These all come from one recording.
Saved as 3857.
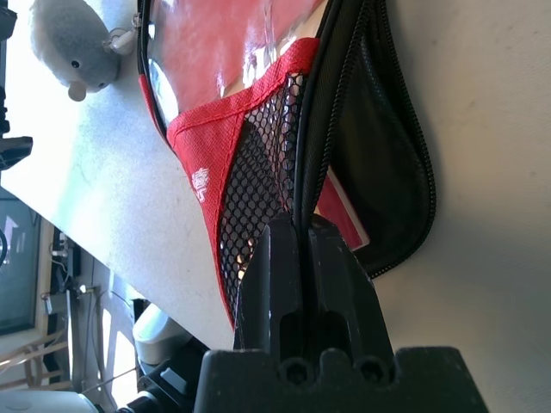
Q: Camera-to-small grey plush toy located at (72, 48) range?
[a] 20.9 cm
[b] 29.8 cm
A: b
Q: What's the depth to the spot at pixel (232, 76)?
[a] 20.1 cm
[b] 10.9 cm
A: a
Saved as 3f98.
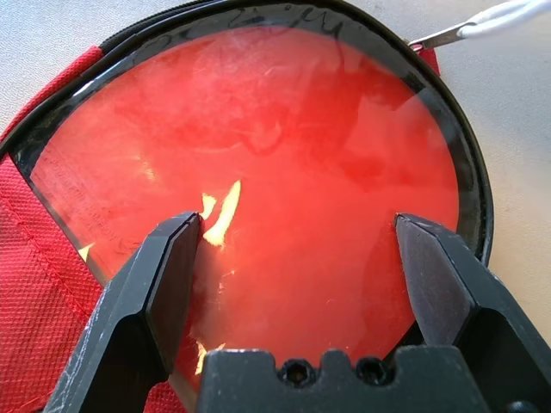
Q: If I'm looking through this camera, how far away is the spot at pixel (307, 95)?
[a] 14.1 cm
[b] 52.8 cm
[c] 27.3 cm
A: a
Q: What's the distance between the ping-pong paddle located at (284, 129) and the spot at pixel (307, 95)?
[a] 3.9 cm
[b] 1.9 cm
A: b
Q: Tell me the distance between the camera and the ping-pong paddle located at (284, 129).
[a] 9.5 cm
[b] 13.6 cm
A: b
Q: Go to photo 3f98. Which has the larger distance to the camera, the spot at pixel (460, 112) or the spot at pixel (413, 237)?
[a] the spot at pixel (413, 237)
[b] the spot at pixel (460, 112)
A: b
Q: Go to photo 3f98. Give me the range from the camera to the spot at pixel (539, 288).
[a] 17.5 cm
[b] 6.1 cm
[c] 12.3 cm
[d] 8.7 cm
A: c
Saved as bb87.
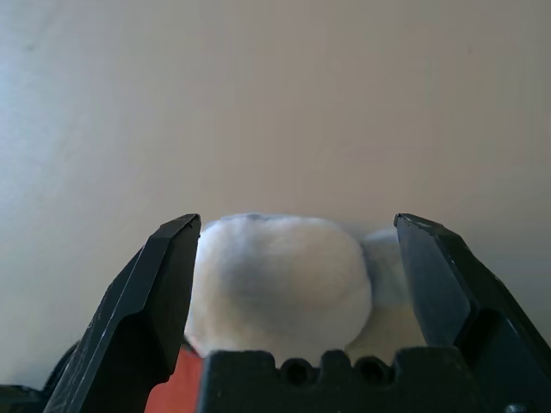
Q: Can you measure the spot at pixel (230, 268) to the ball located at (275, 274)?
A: 1.9 cm
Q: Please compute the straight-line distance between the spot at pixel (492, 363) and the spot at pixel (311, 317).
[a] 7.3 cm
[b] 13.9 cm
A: a
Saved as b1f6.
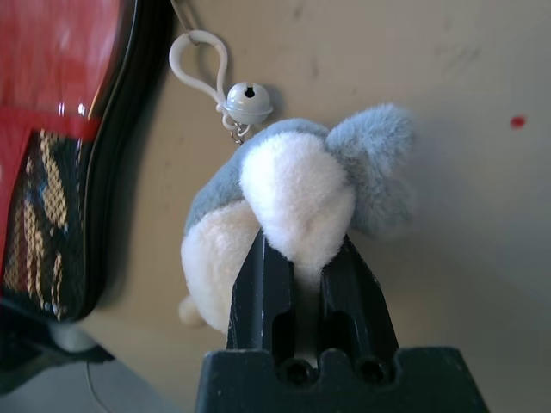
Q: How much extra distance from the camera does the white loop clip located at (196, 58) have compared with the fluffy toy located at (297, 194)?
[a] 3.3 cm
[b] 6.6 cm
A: b
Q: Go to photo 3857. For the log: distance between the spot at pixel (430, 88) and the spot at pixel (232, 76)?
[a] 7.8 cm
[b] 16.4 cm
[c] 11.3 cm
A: c
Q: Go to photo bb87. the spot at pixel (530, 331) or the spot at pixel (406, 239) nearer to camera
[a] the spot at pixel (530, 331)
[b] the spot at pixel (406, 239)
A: a
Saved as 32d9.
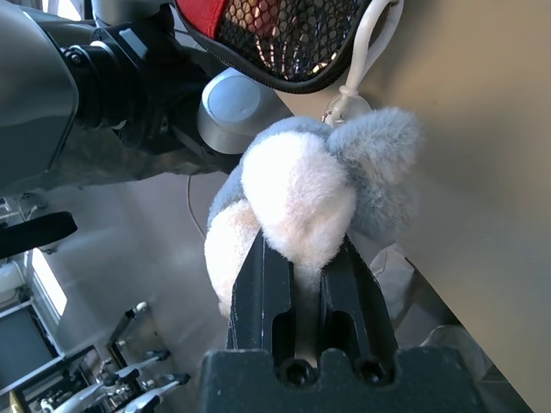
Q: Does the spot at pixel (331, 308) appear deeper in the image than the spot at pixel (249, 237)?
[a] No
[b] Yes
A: a
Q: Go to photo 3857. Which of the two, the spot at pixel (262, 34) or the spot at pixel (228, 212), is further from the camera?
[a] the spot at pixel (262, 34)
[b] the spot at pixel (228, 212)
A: a
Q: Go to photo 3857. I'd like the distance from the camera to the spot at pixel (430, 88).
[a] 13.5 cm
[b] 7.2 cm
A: a
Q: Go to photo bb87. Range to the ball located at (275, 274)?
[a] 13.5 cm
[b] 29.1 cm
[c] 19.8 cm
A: a
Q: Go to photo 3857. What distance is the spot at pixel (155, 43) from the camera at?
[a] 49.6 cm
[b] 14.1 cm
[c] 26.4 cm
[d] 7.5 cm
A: c
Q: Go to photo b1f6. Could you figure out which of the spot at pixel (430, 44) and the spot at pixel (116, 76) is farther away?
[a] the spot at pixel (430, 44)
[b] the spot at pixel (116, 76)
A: b
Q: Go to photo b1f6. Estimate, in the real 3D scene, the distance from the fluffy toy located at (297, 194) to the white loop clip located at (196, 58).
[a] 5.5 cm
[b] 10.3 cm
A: b
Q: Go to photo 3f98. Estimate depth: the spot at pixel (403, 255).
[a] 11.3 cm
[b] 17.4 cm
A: a
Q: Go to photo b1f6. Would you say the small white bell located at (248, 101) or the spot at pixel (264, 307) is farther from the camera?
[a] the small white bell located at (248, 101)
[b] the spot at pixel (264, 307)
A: a
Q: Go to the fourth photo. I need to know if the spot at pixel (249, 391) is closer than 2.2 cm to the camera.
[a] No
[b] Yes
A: a
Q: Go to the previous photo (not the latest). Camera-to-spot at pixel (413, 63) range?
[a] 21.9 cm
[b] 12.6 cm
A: b
